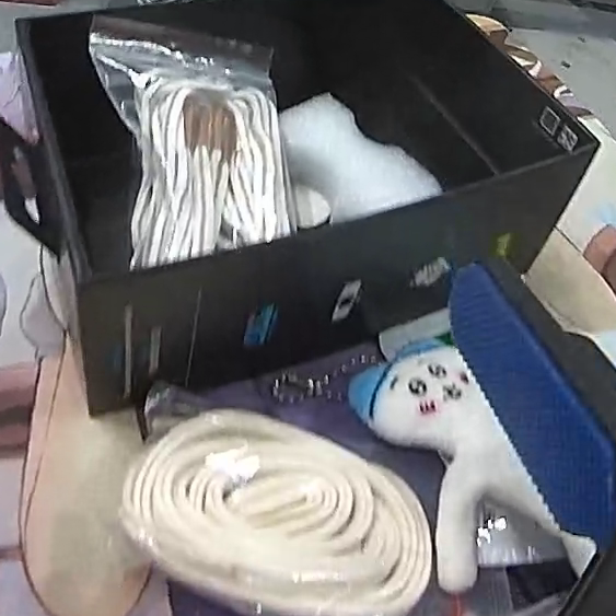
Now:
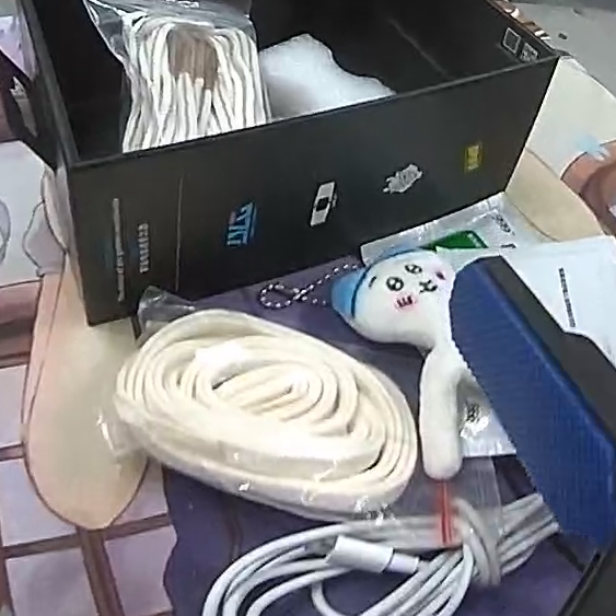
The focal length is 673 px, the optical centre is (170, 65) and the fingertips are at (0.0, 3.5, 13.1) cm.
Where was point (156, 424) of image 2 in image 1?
[166, 543]
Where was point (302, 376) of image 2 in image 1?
[317, 486]
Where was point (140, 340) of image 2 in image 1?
[147, 442]
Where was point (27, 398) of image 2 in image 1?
[25, 494]
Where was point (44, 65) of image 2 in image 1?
[45, 126]
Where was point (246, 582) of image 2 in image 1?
out of view
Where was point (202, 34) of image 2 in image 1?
[221, 99]
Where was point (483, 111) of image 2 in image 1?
[518, 201]
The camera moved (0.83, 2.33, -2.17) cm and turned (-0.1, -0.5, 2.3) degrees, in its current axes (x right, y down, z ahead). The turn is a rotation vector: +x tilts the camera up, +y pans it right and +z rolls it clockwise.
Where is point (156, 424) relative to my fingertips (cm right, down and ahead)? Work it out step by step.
Match in image 1: (166, 543)
Lens distortion: too large to triangulate
Depth ≈ 15.7 cm
Right of the camera ≈ -0.4 cm
Down from the camera ≈ 9.3 cm
From the fingertips = (right, down, depth) - fingertips = (-0.4, 9.3, 15.7) - (0.0, 3.5, 13.1) = (-0.4, 5.8, 2.6) cm
Between the fingers? no
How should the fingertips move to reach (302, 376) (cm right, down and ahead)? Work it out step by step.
Match in image 1: (317, 486)
Lens distortion: too large to triangulate
Depth ≈ 17.6 cm
Right of the camera ≈ 3.8 cm
Down from the camera ≈ 8.9 cm
From the fingertips = (right, down, depth) - fingertips = (3.8, 8.9, 17.6) - (0.0, 3.5, 13.1) = (3.8, 5.4, 4.5) cm
Between the fingers? no
